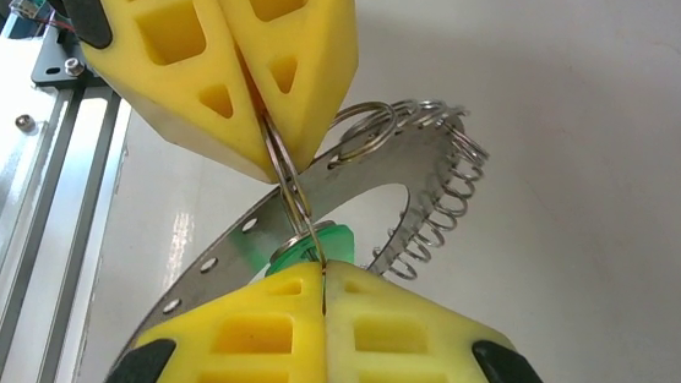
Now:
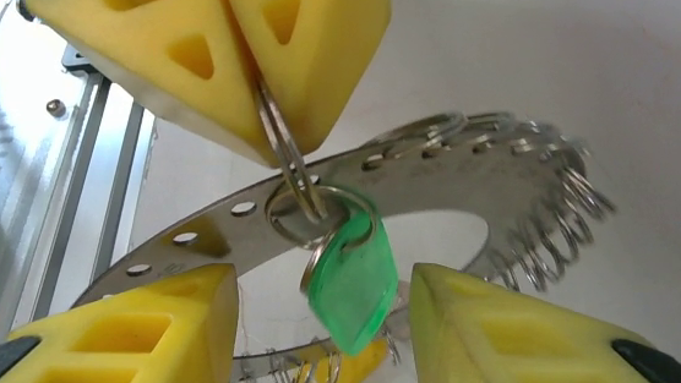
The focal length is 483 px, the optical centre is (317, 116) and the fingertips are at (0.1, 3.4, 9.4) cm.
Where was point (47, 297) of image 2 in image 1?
[15, 309]
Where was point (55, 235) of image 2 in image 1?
[24, 247]
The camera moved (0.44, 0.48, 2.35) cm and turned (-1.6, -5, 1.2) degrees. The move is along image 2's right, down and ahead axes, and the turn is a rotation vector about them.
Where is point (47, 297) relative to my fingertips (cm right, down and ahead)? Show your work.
Same point in image 1: (15, 309)
Lens distortion: small
Without the rotation = (15, 309) rotated by (1.6, 5, -1.2) degrees = (77, 290)
Shift in x = 77 − 47 = 30 px
Pixels from centre = 77 − 317 = -240 px
Depth = (focal length × move right − pixels from centre × move ahead) ÷ shift = (483 × 0.44 − (-240) × 2.35) ÷ 30 = (212.52 − (-564)) ÷ 30 = 776.52 ÷ 30 = 25.9 cm
Right of the camera ≈ -14.7 cm
Down from the camera ≈ 9.9 cm
From the fingertips = (right, down, depth) − fingertips = (-14.7, 9.9, 25.9) − (0.1, 3.4, 9.4) = (-14.8, 6.5, 16.5) cm
Between the fingers? no
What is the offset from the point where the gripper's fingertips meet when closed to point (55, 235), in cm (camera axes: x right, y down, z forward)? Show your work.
Same point in image 1: (24, 247)
Lens distortion: small
Without the rotation = (24, 247) rotated by (1.6, 5, -1.2) degrees = (83, 232)
Shift in x = 83 − 55 = 28 px
Pixels from centre = 83 − 317 = -234 px
Depth = (focal length × move right − pixels from centre × move ahead) ÷ shift = (483 × 0.44 − (-234) × 2.35) ÷ 28 = (212.52 − (-549.9)) ÷ 28 = 762.42 ÷ 28 = 27.2 cm
Right of the camera ≈ -14.9 cm
Down from the camera ≈ 6.8 cm
From the fingertips = (right, down, depth) − fingertips = (-14.9, 6.8, 27.2) − (0.1, 3.4, 9.4) = (-15.0, 3.4, 17.8) cm
Between the fingers? no
